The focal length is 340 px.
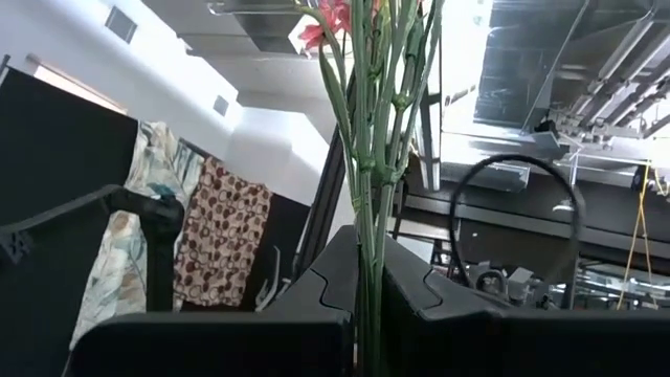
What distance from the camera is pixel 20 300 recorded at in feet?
7.04

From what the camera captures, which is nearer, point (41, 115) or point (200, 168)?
point (41, 115)

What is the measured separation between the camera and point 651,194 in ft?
11.79

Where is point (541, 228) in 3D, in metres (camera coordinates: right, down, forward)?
(2.382, 0.480, 3.841)

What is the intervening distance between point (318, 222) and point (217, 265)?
3.42 meters

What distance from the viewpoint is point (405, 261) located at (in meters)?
0.08

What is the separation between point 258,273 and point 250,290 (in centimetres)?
20.8

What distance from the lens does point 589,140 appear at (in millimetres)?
3174

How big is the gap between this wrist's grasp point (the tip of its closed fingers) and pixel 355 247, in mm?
23

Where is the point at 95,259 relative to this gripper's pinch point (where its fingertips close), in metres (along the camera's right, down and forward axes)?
(-1.777, 0.520, 2.386)

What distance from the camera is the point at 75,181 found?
2175 millimetres

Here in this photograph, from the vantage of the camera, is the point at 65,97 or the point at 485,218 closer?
the point at 65,97

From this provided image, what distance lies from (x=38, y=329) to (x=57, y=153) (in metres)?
1.18

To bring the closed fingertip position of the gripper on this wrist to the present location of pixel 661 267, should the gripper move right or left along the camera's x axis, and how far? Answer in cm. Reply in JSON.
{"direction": "right", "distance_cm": 336.3}

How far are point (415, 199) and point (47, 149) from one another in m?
3.35

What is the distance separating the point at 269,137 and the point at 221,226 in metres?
1.29

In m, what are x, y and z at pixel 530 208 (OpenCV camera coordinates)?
(2.298, 0.258, 3.927)

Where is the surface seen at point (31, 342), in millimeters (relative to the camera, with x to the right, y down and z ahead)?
(-1975, 1024, 2200)

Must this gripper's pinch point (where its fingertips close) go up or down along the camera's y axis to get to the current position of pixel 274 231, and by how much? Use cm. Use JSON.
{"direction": "down", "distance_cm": 54.9}

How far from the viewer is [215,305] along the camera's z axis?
146.83 inches

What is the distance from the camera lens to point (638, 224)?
358.4cm

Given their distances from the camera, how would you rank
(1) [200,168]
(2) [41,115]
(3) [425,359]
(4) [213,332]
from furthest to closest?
(1) [200,168]
(2) [41,115]
(3) [425,359]
(4) [213,332]

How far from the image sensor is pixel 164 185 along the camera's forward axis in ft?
9.57

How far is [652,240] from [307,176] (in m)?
3.86

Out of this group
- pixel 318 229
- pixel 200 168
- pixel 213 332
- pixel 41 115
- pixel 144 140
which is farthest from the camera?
pixel 200 168

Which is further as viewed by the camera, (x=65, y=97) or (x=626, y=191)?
(x=626, y=191)

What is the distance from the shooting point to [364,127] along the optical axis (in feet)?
0.29
